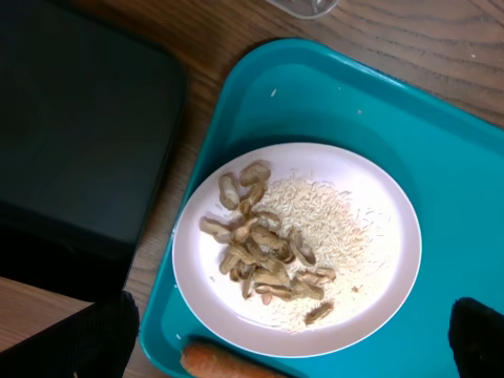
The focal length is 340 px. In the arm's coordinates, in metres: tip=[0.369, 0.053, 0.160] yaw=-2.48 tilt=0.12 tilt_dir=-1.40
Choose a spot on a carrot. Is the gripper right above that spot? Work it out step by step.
Carrot: at (208, 361)
Where the gripper would land: (282, 160)
Error right in the picture ≈ -0.064 m
Error up in the picture ≈ -0.177 m
Picture right, in the arm's axes = (cos(yaw), sin(yaw)) = (cos(-2.48), sin(-2.48)) = (-0.789, -0.614)
Picture up, in the arm's axes = (-sin(yaw), cos(yaw)) = (0.614, -0.789)
Move = error right * picture right + error up * picture up = -0.064 * (-0.789, -0.614) + (-0.177) * (0.614, -0.789) = (-0.058, 0.179) m
Target = tip + move = (0.369, 0.053) + (-0.058, 0.179) = (0.311, 0.232) m
Distance to move = sqrt((-0.058)^2 + 0.179^2) = 0.188 m
Lined up (within 0.02 m)? 0.188 >= 0.02, so no
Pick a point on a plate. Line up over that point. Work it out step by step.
Plate: at (322, 163)
Where the gripper would land: (282, 160)
Error right in the picture ≈ 0.029 m
Error up in the picture ≈ -0.002 m
Picture right, in the arm's axes = (cos(yaw), sin(yaw)) = (cos(-2.48), sin(-2.48)) = (-0.789, -0.614)
Picture up, in the arm's axes = (-sin(yaw), cos(yaw)) = (0.614, -0.789)
Move = error right * picture right + error up * picture up = 0.029 * (-0.789, -0.614) + (-0.002) * (0.614, -0.789) = (-0.024, -0.016) m
Target = tip + move = (0.369, 0.053) + (-0.024, -0.016) = (0.345, 0.037) m
Distance to move = sqrt((-0.024)^2 + (-0.016)^2) = 0.029 m
Lined up before the move (within 0.02 m)? 0.029 >= 0.02, so no
